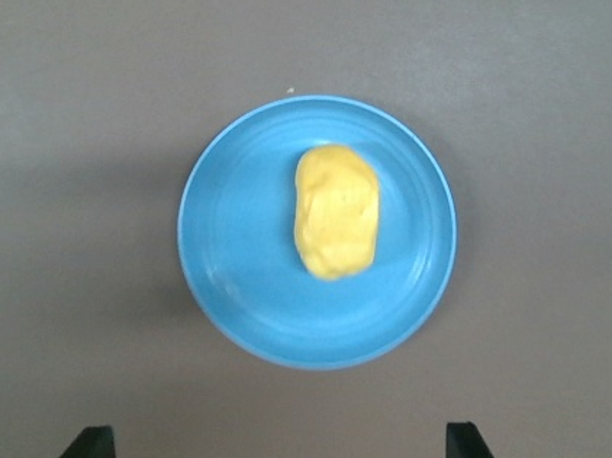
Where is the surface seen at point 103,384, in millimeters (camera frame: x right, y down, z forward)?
(-163, 126, 455)

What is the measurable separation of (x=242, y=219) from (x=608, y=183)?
26.6 centimetres

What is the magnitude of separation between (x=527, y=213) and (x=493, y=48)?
0.12m

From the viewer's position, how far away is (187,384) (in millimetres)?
450

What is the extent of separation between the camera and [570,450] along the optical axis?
0.44m

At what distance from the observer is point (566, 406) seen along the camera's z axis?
0.43 m

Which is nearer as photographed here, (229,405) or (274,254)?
(274,254)

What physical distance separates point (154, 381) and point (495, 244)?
0.29 m

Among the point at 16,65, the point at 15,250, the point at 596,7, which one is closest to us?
the point at 596,7

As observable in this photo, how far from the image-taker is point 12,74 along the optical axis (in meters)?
0.41

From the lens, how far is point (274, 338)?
0.42m

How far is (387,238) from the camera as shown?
41.3cm

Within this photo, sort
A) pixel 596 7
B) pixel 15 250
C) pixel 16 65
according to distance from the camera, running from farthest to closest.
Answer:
pixel 15 250, pixel 16 65, pixel 596 7

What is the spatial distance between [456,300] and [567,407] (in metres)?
0.12

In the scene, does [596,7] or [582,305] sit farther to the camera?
[582,305]

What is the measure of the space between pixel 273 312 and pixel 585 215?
9.47 inches

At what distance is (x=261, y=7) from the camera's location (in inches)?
15.46

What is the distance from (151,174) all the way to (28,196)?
0.10m

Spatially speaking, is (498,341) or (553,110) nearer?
(553,110)

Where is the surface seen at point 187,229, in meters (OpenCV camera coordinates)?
(-0.085, 0.001, 0.408)

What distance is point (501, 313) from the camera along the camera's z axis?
42.2 centimetres

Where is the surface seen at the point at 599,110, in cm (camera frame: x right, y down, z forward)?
(20.7, -8.3, 38.8)

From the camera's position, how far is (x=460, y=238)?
414mm
